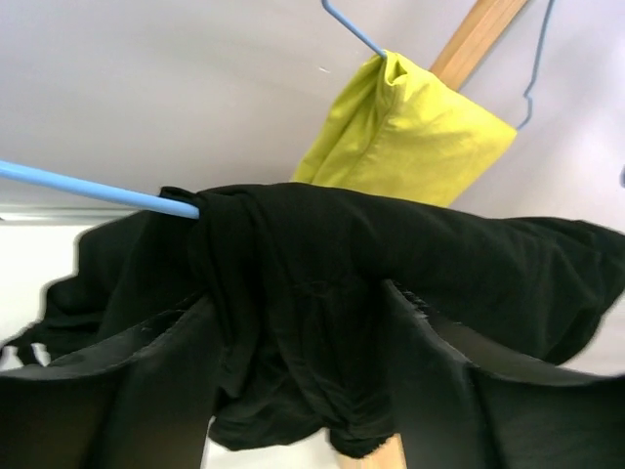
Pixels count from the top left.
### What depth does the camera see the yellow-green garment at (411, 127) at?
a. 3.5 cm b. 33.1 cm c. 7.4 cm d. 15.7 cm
b.

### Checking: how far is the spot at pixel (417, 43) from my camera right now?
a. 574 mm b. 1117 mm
a.

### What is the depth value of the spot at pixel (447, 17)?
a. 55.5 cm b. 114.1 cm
a.

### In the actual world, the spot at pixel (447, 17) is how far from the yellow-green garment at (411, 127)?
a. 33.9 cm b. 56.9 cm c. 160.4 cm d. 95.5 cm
a.

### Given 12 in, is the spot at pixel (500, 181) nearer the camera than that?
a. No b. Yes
a.

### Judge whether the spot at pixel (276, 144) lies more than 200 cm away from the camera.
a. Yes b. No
b.

